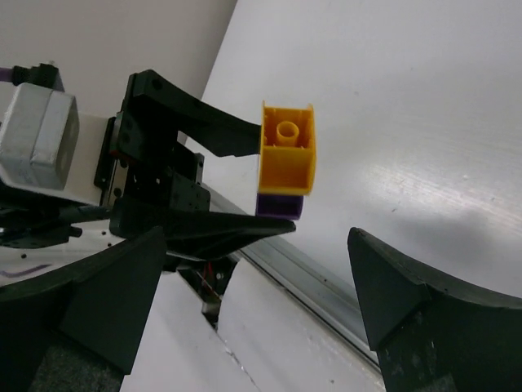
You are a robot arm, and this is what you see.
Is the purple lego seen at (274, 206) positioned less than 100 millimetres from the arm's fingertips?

yes

